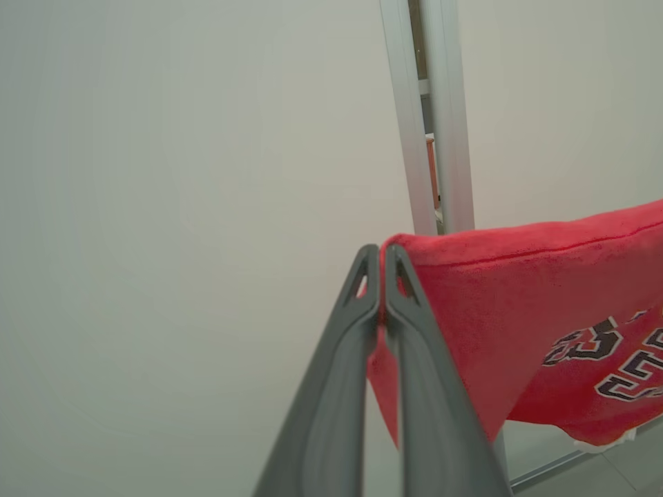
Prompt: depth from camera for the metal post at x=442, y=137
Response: Around 37.4cm

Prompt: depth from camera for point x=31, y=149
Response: Around 32.9cm

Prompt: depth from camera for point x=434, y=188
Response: Around 38.9cm

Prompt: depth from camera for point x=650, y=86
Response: Around 37.8cm

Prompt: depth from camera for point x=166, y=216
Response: Around 35.9cm

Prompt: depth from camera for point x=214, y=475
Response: Around 45.7cm

